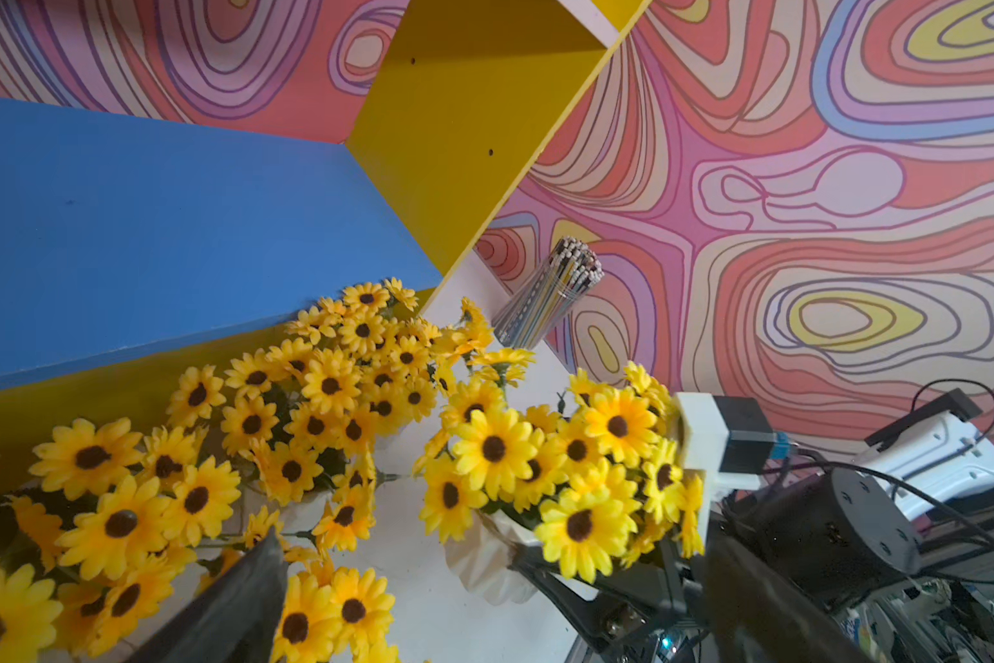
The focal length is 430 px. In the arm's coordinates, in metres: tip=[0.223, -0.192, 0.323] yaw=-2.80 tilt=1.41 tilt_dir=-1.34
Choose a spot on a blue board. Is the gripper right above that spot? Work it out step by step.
Blue board: pixel (79, 240)
Spot straight below the gripper: below the image
Error right in the image: about -0.186 m
Error up in the image: about 0.187 m
Image right, in the arm's axes = (cos(yaw), sin(yaw)) = (cos(-2.80), sin(-2.80)) = (-0.942, -0.335)
Image up, in the arm's axes = (-sin(yaw), cos(yaw)) = (0.335, -0.942)
Move = error right * image right + error up * image up = -0.186 * (-0.942, -0.335) + 0.187 * (0.335, -0.942) = (0.238, -0.114) m
Goal = tip + move = (0.223, -0.192) + (0.238, -0.114) = (0.461, -0.306) m
Distance to move = sqrt(0.238^2 + (-0.114)^2) = 0.264 m
Lined up (within 0.02 m)? 0.264 >= 0.02, so no
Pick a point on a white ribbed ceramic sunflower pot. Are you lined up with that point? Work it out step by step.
White ribbed ceramic sunflower pot: pixel (478, 557)
Spot straight below the gripper: below the image
Error right in the image: about 0.090 m
Error up in the image: about 0.077 m
Image right, in the arm's axes = (cos(yaw), sin(yaw)) = (cos(-2.80), sin(-2.80)) = (-0.942, -0.335)
Image up, in the arm's axes = (-sin(yaw), cos(yaw)) = (0.335, -0.942)
Move = error right * image right + error up * image up = 0.090 * (-0.942, -0.335) + 0.077 * (0.335, -0.942) = (-0.059, -0.103) m
Goal = tip + move = (0.223, -0.192) + (-0.059, -0.103) = (0.164, -0.295) m
Distance to move = sqrt((-0.059)^2 + (-0.103)^2) = 0.119 m
Lined up (within 0.02 m)? 0.119 >= 0.02, so no
